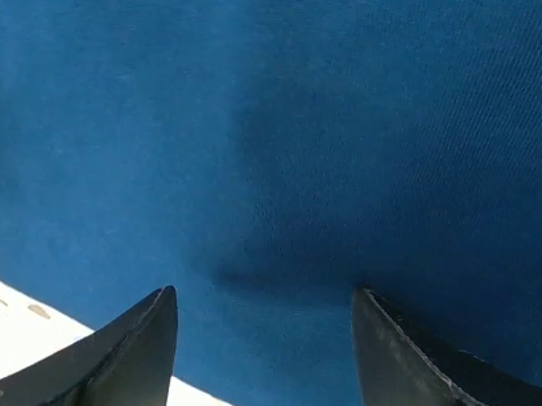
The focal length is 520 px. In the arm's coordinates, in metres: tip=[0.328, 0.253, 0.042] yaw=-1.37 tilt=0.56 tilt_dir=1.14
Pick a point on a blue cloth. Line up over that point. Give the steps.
Blue cloth: pixel (264, 114)
Going straight down, the gripper lands at: (271, 289)
Error right in the picture ≈ 0.000 m
Error up in the picture ≈ 0.054 m
Picture right, in the arm's axes = (cos(yaw), sin(yaw)) = (cos(-1.37), sin(-1.37)) = (0.199, -0.980)
Picture up, in the arm's axes = (-sin(yaw), cos(yaw)) = (0.980, 0.199)
Move = error right × picture right + error up × picture up = 0.000 × (0.199, -0.980) + 0.054 × (0.980, 0.199) = (0.053, 0.011) m
Goal = tip + move = (0.328, 0.253) + (0.053, 0.011) = (0.381, 0.264) m
Length of the move = √(0.053² + 0.011²) = 0.054 m
Lined up to begin with (within 0.02 m)? 0.054 ≥ 0.02, so no
